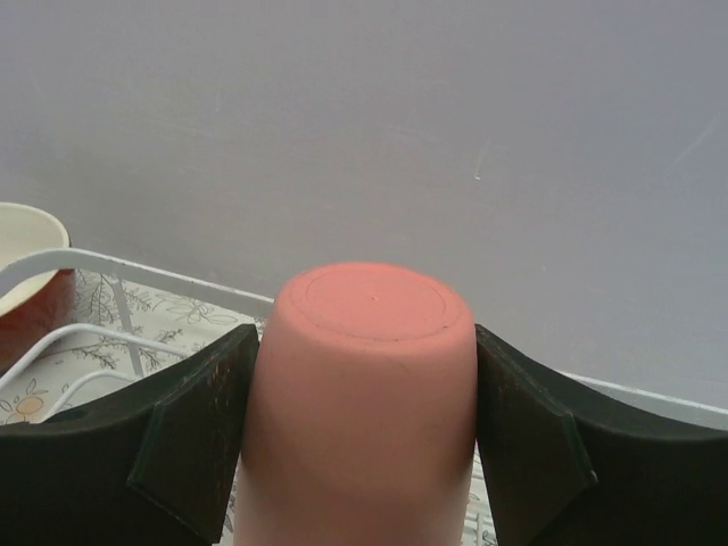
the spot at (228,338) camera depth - 12.8 centimeters
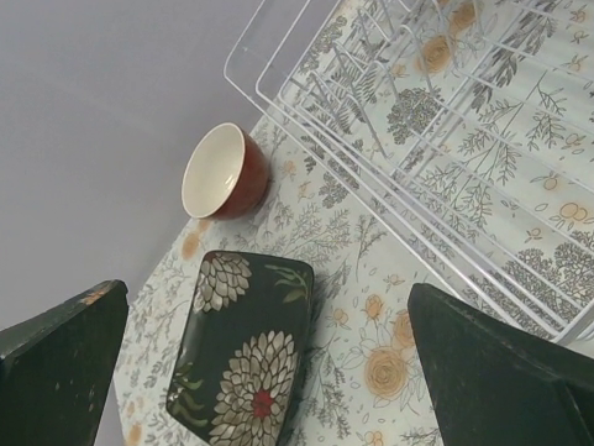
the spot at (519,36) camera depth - 39.9 centimeters
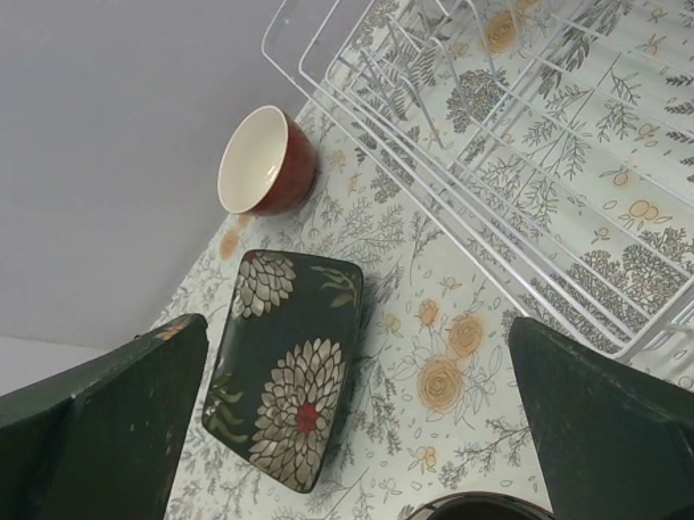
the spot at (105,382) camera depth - 9.4 centimeters
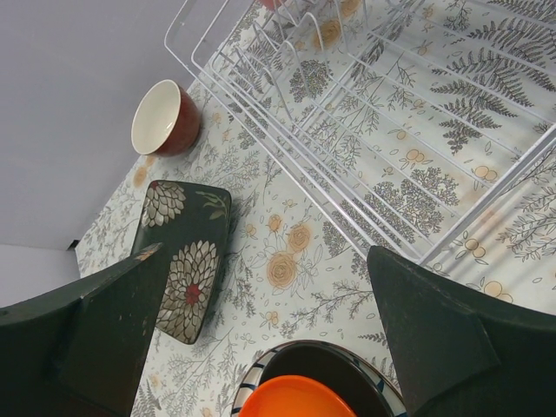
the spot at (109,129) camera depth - 58.5 centimeters
